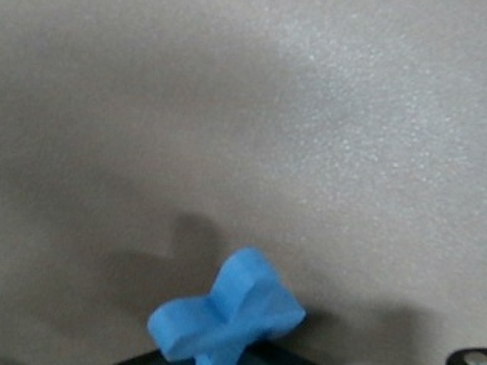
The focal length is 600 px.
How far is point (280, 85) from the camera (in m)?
0.13
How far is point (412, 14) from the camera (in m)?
0.14
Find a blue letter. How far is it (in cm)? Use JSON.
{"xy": [224, 317], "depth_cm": 12.0}
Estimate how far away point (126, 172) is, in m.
0.13
